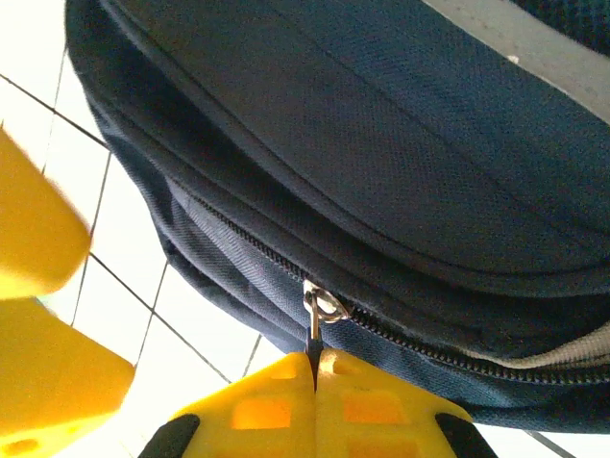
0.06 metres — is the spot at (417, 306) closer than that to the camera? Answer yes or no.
no
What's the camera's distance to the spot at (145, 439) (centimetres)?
That's 32.7 centimetres.
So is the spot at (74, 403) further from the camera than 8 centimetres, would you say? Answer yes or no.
yes
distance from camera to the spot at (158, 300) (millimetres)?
It's 303 millimetres away.
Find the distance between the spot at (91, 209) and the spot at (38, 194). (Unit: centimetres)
31.5 centimetres
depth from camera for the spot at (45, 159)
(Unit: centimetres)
Estimated at 38.0 centimetres.
